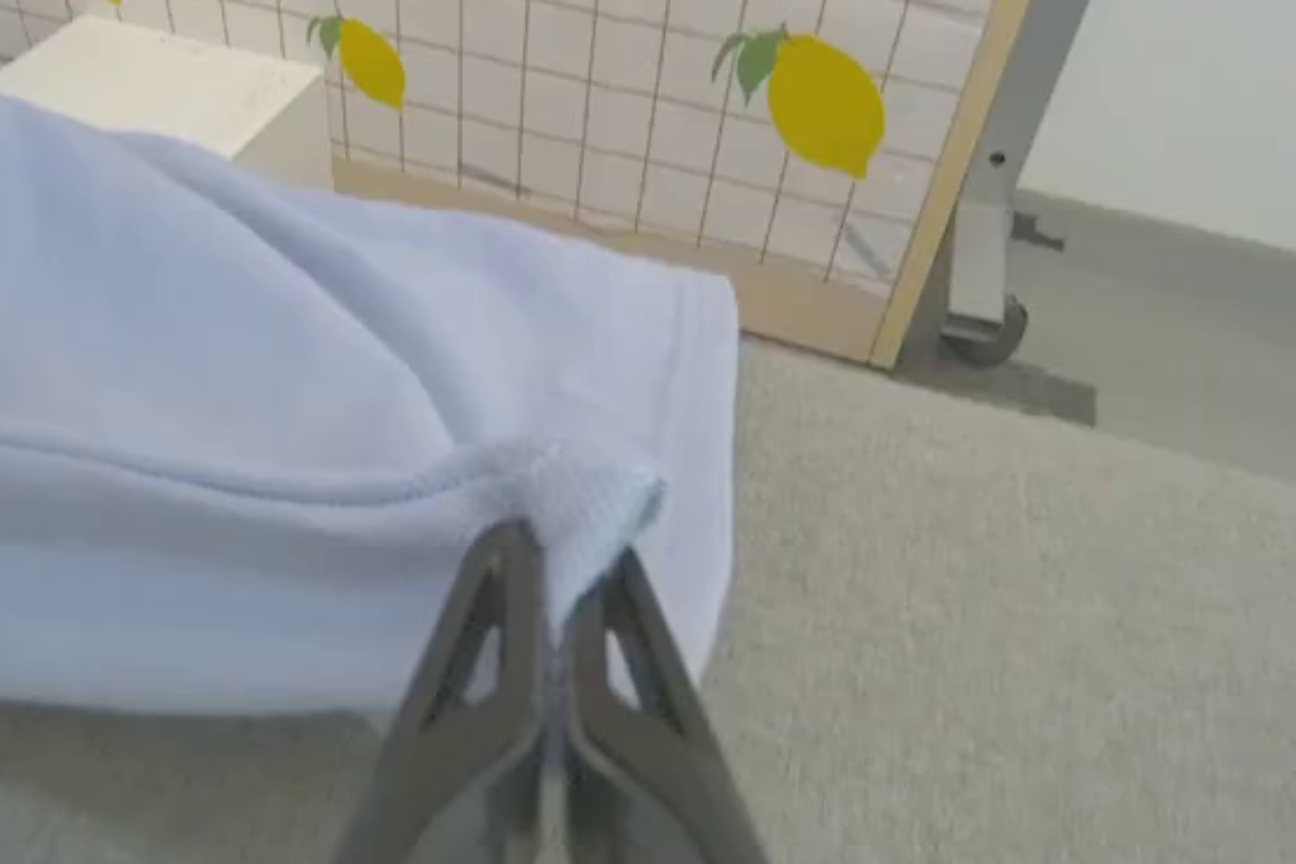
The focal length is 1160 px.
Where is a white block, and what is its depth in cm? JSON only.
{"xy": [122, 75], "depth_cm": 87.6}
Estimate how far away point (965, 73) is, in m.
0.728
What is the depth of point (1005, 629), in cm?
27.6
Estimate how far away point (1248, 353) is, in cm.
93.6
